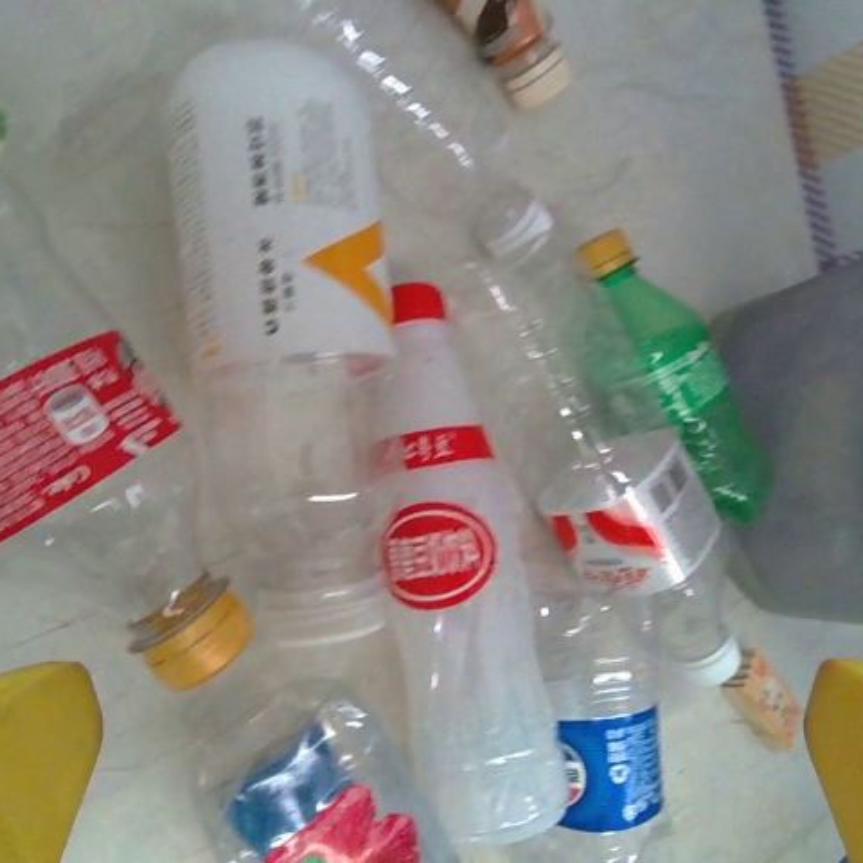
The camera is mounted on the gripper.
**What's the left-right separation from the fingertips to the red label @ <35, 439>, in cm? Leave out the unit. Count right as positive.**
-9

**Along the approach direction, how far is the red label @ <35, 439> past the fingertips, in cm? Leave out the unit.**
8

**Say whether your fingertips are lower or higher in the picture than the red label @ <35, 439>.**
lower

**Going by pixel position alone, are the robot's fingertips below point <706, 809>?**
no

